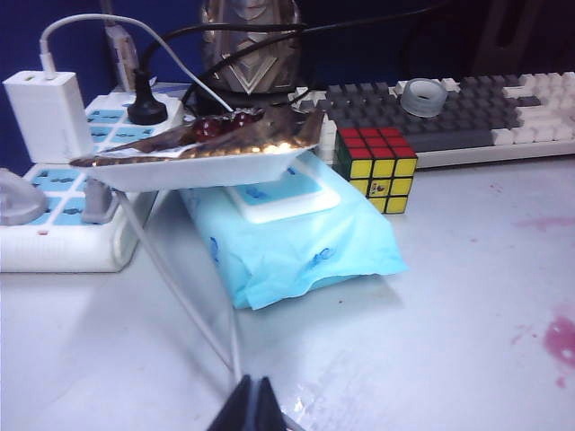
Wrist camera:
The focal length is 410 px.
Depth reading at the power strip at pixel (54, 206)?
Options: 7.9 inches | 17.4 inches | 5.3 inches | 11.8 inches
11.8 inches
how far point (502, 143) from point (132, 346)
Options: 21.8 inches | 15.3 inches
15.3 inches
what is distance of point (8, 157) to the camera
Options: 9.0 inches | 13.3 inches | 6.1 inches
13.3 inches
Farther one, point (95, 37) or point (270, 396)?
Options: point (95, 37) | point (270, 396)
point (95, 37)
